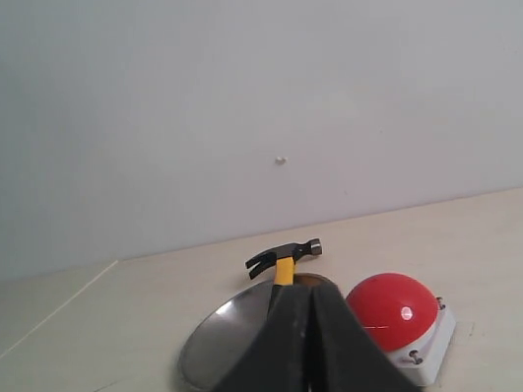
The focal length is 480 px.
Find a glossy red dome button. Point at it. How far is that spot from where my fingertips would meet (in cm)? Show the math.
Where the fingertips would meet: pixel (311, 321), depth ≈ 12.0 cm
Glossy red dome button: pixel (395, 307), depth ≈ 40.6 cm
Forward = object depth - fingertip depth = 40.6 - 12.0 = 28.6 cm
Right of the fingertips ≈ 7.4 cm
Down from the fingertips ≈ 6.9 cm
Distance = √(forward² + right² + down²) = √(28.6² + 7.4² + 6.9²) = 30.3 cm
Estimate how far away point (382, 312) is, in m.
0.406
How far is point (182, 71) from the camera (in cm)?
75.2
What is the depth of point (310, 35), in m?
0.647
